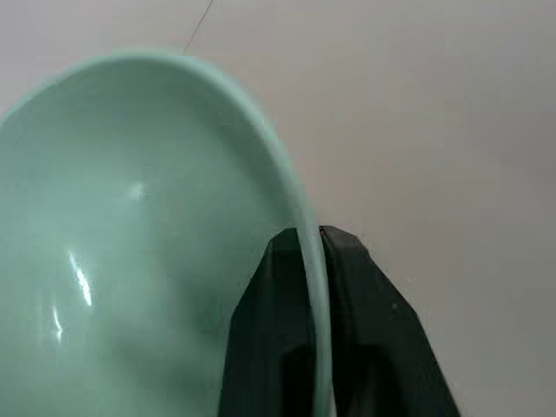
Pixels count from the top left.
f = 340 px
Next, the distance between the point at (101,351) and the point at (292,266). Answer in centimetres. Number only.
10.6
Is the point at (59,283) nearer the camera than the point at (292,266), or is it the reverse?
point at (292,266)
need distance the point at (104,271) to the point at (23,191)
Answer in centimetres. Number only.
4.2
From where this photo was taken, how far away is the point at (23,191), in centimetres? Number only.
12.6
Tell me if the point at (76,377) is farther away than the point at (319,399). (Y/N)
Y
